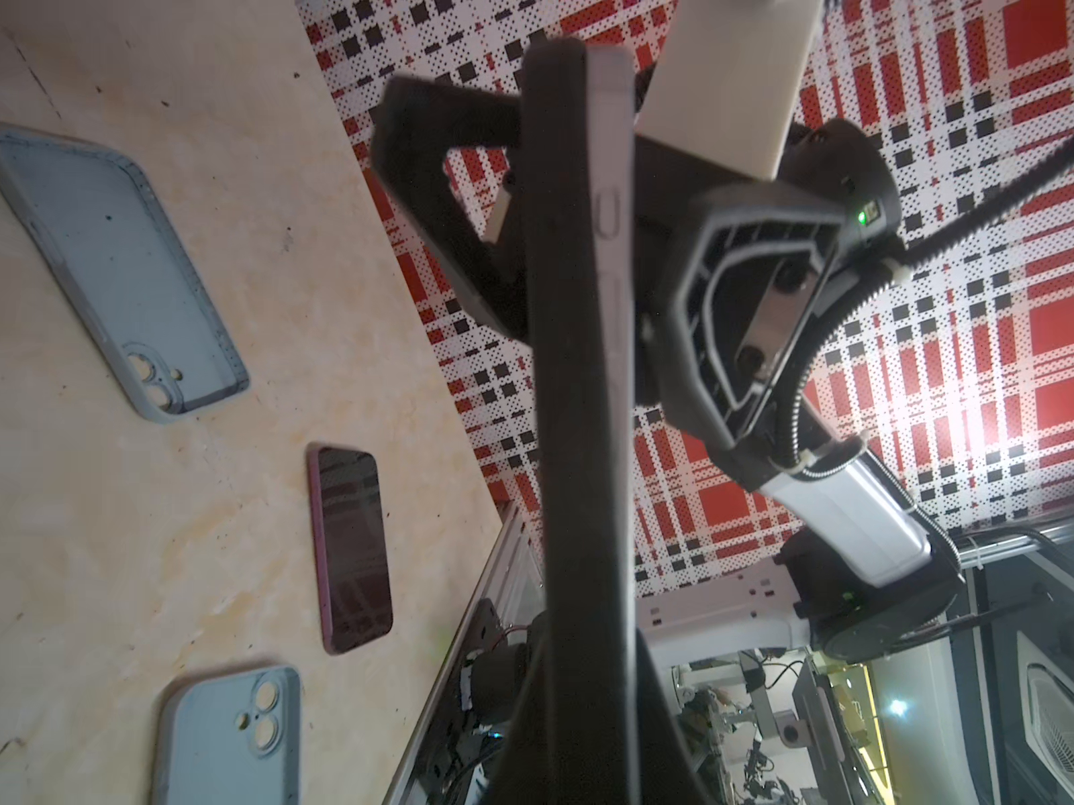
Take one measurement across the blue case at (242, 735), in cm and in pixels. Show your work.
True span: about 7.7 cm
Endpoints: (159, 735), (299, 735)
Apparent span = 299 - 159 = 140 px
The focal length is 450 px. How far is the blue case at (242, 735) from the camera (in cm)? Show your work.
Distance = focal length * true span / apparent span = 450 * 7.7 / 140 = 24.8 cm
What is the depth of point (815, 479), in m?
0.27
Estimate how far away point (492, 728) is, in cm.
44.6
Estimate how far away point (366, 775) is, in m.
0.33
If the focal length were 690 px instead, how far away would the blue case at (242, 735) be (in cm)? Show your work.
Distance = focal length * true span / apparent span = 690 * 7.7 / 140 = 38.0 cm
